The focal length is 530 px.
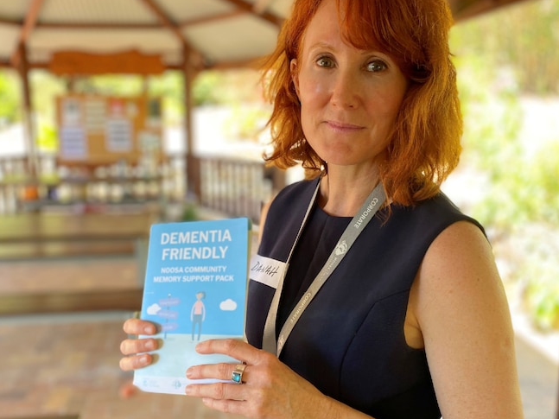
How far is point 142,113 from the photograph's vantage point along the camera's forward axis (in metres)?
7.62

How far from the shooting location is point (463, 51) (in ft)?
41.0

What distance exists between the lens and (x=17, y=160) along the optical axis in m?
8.45

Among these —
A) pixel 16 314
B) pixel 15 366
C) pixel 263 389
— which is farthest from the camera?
pixel 15 366

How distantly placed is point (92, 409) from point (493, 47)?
40.2 feet

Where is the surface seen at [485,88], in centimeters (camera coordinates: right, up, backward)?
(375, 221, -974)

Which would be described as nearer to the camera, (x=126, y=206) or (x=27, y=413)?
(x=27, y=413)

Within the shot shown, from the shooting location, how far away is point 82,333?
4.12m

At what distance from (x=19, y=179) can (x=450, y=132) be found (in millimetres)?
7149

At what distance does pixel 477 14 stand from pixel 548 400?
256 centimetres

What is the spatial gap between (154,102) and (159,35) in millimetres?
1193

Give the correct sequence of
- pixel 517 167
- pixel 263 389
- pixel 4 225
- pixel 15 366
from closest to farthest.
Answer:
1. pixel 263 389
2. pixel 15 366
3. pixel 4 225
4. pixel 517 167

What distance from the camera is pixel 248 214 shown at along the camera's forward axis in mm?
7673

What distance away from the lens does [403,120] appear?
1023 millimetres

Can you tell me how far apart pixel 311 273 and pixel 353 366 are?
0.21 m

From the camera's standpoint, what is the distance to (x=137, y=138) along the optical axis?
7648 mm

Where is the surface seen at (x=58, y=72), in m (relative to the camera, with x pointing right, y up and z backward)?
(-2.93, 1.82, -6.97)

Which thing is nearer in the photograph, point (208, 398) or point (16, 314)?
point (208, 398)

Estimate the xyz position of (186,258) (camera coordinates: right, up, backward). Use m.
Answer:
(-0.19, -0.10, -1.06)

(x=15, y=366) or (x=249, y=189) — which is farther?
(x=249, y=189)

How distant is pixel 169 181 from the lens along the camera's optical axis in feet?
30.3

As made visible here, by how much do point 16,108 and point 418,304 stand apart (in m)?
23.4

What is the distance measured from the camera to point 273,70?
1245mm
